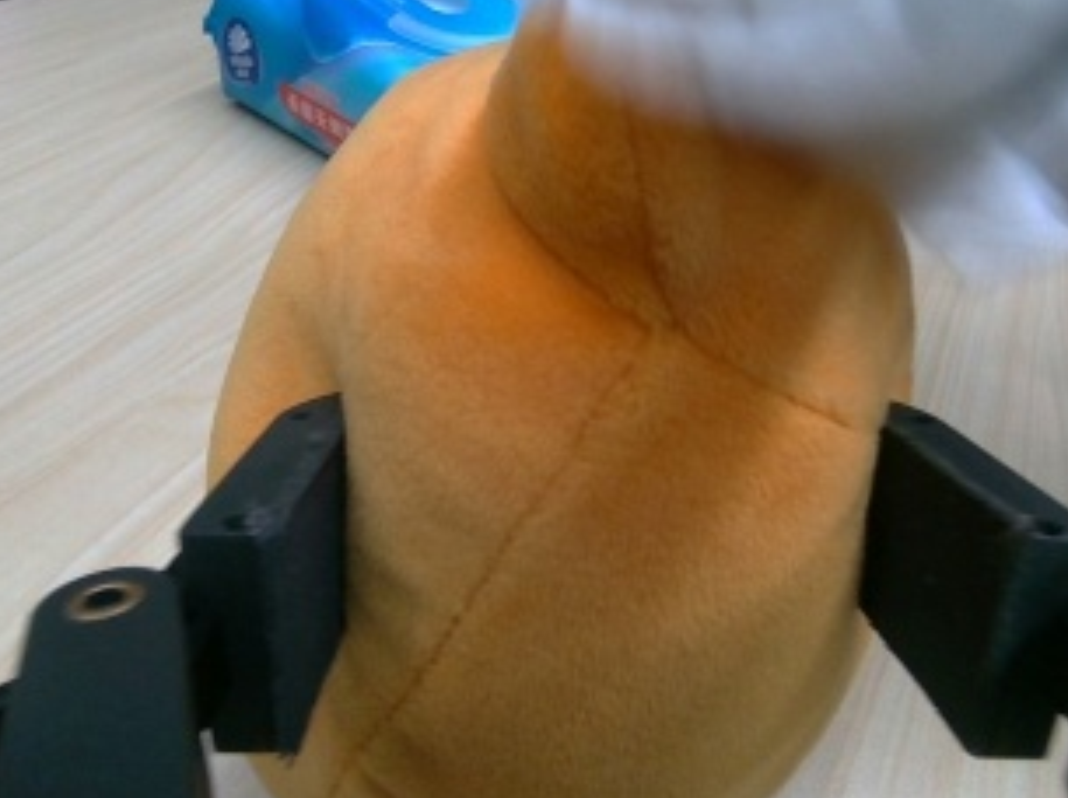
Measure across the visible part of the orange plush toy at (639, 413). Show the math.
Physical size ≈ 8.7 cm
Edges: (218, 413), (880, 413)
Size in the image = 880 - 218 = 662 px
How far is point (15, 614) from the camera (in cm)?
17.1
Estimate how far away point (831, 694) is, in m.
0.09
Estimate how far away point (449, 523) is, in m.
0.08
